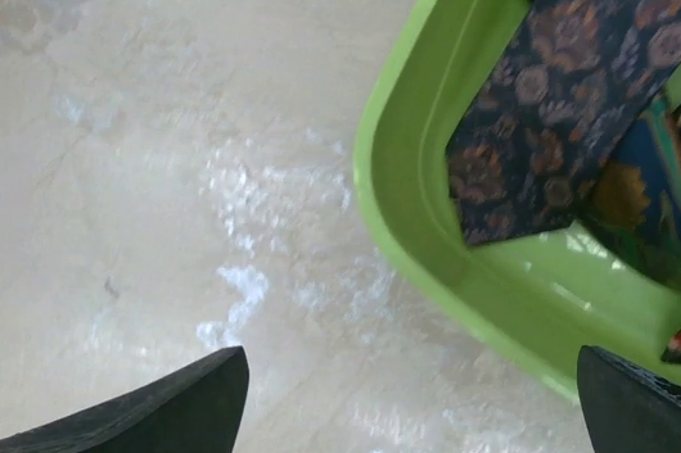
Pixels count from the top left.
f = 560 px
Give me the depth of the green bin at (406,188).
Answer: It's 10.9 in away.
